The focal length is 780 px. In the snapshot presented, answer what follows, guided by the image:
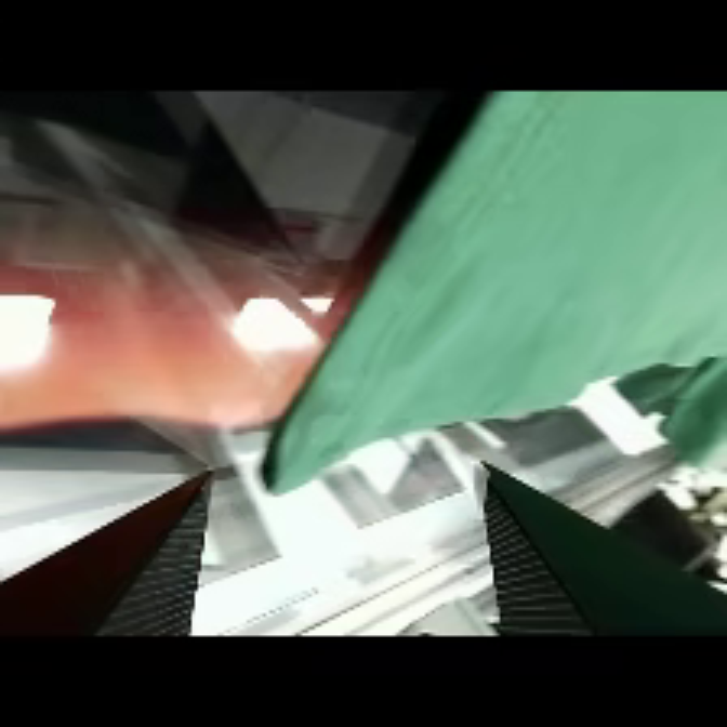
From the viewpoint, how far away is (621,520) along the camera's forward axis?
700mm

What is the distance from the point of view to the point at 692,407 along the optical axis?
22.76 inches
